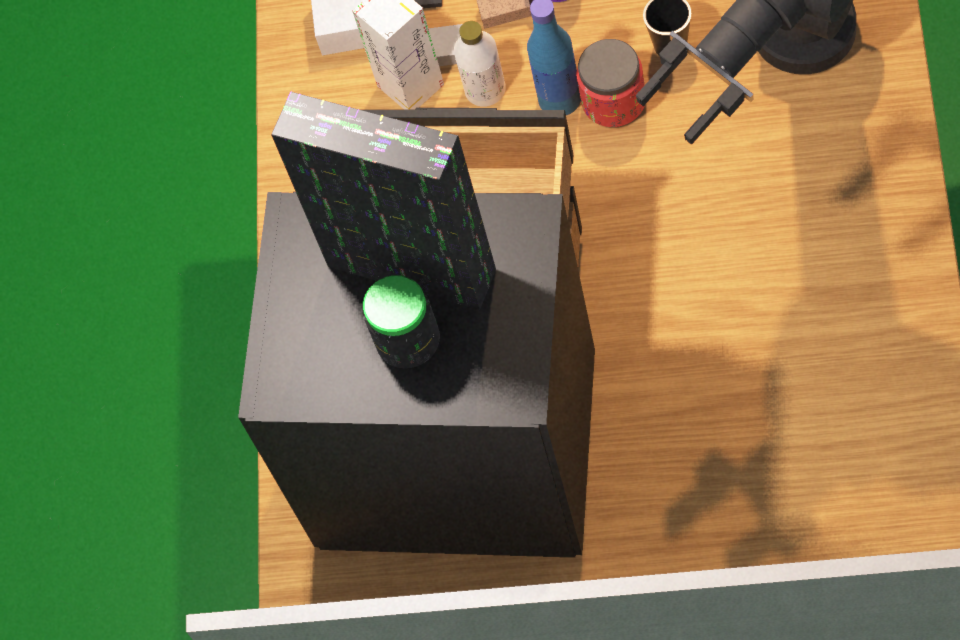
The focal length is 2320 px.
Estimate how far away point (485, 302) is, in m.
2.594
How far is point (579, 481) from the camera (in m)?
2.863
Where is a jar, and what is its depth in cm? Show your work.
Location: (610, 82)
Endpoints: (604, 39), (617, 126)
Size in pixels = sqrt((617 - 604)^2 + (126 - 39)^2) = 88 px
Real size: about 12.0 cm
Distance = focal length * real size / size in pixels = 2320 * 12.0 / 88 = 316.4 cm
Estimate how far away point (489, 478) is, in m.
2.677
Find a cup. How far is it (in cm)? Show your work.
Location: (666, 21)
Endpoints: (647, 27), (688, 27)
Size in pixels = 688 - 647 = 41 px
Real size: about 5.7 cm
Distance = focal length * real size / size in pixels = 2320 * 5.7 / 41 = 322.5 cm
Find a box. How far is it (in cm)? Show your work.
Location: (386, 197)
Endpoints: (287, 171), (483, 226)
Size in pixels = sqrt((483 - 287)^2 + (226 - 171)^2) = 204 px
Real size: about 22.1 cm
Distance = focal length * real size / size in pixels = 2320 * 22.1 / 204 = 251.3 cm
